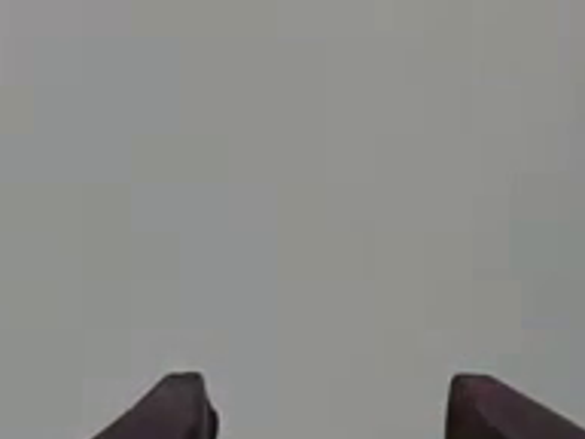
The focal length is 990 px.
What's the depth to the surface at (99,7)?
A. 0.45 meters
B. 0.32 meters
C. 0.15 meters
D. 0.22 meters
B

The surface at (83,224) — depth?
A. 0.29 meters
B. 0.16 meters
A

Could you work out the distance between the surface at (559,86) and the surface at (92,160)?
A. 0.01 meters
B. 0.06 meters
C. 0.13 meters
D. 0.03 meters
C

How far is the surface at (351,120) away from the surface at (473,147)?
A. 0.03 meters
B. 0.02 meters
A

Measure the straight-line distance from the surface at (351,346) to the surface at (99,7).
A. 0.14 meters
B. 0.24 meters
A

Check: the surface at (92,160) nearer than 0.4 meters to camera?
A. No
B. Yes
B

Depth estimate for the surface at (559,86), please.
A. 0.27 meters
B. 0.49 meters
A

